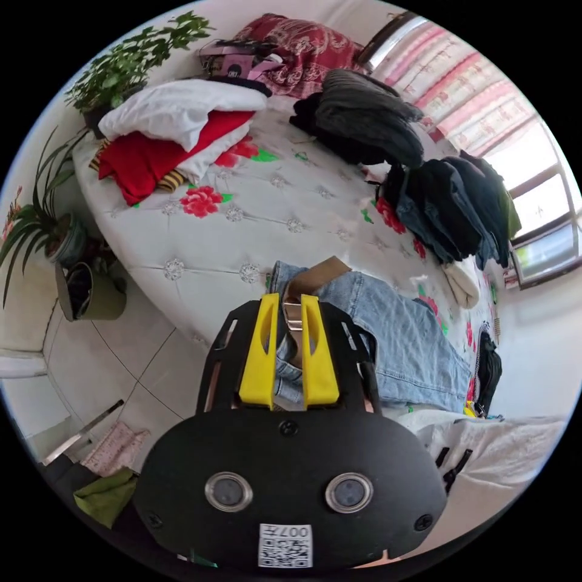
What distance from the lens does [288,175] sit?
1.225 feet

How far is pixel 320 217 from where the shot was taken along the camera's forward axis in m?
0.375

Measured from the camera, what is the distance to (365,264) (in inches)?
15.50

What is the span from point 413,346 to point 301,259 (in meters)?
0.342

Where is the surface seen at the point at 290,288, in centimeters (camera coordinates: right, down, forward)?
(-0.6, -1.2, 27.1)

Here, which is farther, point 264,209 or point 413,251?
point 413,251

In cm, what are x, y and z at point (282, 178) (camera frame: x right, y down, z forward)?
(-2.9, -29.0, 36.4)

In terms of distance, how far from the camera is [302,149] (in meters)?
0.425

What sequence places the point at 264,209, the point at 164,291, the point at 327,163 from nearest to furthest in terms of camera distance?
the point at 164,291
the point at 264,209
the point at 327,163

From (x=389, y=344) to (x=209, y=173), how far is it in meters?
0.538

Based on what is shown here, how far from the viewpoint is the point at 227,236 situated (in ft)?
0.934

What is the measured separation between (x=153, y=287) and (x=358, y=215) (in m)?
0.509

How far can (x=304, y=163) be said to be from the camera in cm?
40.6

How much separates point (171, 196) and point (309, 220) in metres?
0.304

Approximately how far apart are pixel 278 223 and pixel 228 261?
0.434 feet

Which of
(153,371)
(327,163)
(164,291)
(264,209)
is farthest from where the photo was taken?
(153,371)

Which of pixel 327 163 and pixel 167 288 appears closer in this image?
pixel 167 288

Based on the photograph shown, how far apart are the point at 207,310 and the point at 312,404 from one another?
0.236 m

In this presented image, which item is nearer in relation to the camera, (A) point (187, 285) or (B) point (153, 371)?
(A) point (187, 285)

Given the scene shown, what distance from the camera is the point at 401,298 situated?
0.347m

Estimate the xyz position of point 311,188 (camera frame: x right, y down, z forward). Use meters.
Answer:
(0.043, -0.278, 0.389)

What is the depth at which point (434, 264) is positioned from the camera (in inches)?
22.15

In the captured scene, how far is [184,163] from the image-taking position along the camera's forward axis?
0.237 m
